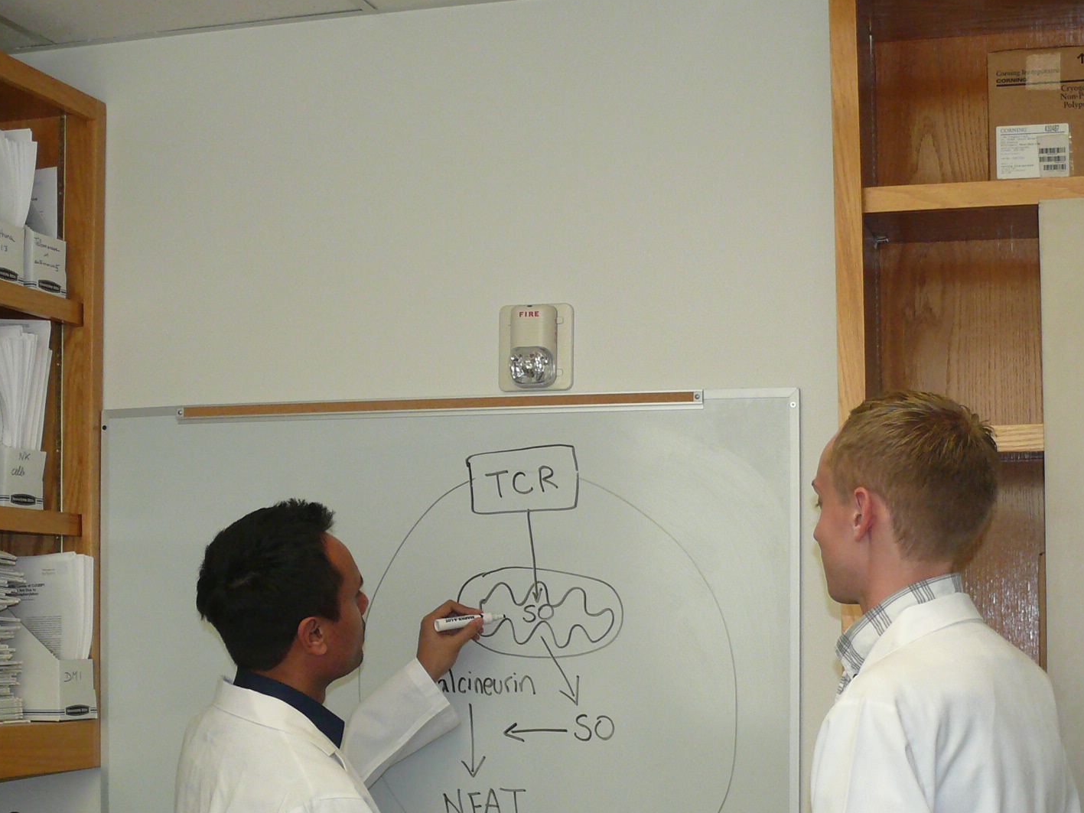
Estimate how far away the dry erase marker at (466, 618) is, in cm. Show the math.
Edge pixels: (433, 619), (505, 622)
Physical size across the view ≈ 11.5 cm
Apparent size = √((505 - 433)² + (622 - 619)²) = 72 px
Focal length ≈ 1980 px
Depth = focal length · physical size / apparent size = 1980 · 11.5 / 72 = 316.2 cm
